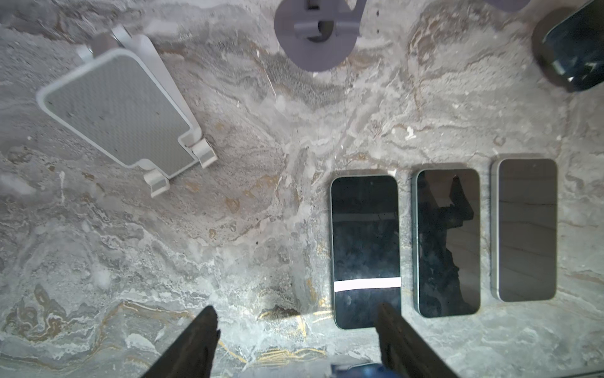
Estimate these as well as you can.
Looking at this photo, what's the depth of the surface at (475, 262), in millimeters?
228
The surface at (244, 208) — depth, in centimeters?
21.6
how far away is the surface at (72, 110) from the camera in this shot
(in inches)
5.4
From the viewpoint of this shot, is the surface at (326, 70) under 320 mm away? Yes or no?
yes
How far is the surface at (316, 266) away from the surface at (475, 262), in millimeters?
172
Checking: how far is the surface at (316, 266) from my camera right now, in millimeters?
222
